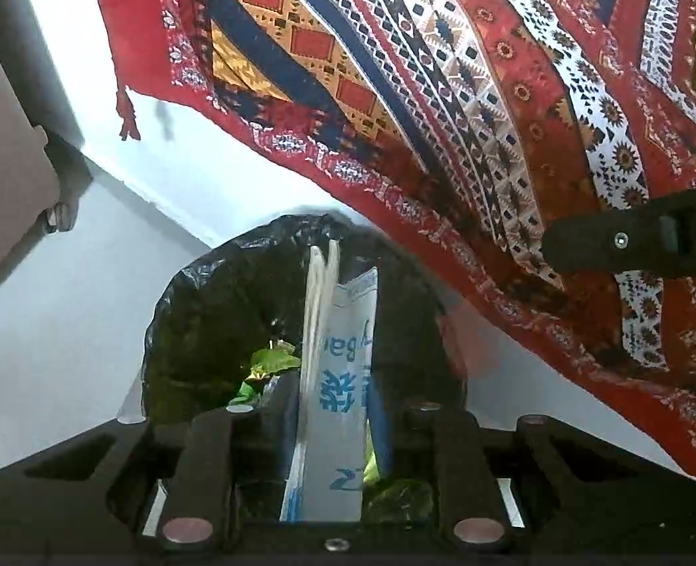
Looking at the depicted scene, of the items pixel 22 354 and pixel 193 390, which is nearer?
pixel 193 390

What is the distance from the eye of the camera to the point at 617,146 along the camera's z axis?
0.222 metres

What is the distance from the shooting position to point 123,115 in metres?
0.468

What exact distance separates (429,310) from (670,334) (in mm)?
222

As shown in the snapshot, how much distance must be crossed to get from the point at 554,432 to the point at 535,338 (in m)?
0.317

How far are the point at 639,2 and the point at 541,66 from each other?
161mm

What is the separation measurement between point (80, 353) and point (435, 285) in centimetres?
60.9

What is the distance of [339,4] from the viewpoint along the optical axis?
242mm

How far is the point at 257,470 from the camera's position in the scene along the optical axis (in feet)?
0.309

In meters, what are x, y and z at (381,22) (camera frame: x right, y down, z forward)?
(0.019, -0.139, 0.239)

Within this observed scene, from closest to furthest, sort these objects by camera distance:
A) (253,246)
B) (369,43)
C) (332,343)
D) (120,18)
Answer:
(332,343), (369,43), (120,18), (253,246)

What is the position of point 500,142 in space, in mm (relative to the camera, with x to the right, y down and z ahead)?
(86, -79, 263)

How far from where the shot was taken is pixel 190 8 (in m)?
0.278

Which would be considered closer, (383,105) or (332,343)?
(332,343)

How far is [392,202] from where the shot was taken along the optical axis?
374 mm

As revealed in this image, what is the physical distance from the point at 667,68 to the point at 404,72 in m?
0.176

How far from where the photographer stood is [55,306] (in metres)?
0.756

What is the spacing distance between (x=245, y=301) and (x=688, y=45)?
0.439 meters

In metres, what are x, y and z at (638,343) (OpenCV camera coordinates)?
(0.208, 0.045, 0.310)

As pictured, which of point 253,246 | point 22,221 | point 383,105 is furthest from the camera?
point 22,221

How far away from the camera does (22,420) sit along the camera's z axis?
2.222 feet

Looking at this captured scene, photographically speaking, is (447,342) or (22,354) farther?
(22,354)

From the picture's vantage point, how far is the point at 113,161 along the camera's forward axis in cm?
72.2
